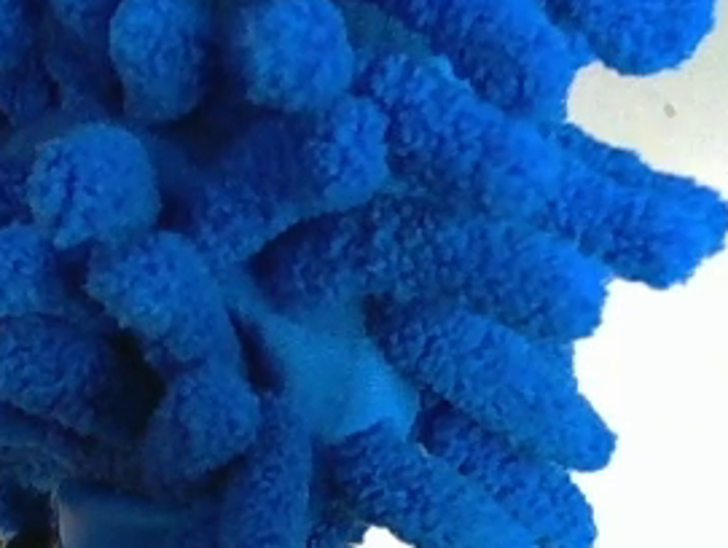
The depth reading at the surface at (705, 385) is 45.2 centimeters.
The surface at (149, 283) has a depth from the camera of 8.1 centimeters.
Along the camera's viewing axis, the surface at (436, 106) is 8.4 centimeters out.
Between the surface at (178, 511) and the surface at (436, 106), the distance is 4.1 centimeters.
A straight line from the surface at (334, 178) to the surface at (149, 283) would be 1.6 centimeters long.
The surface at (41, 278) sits 8.3 centimeters from the camera.
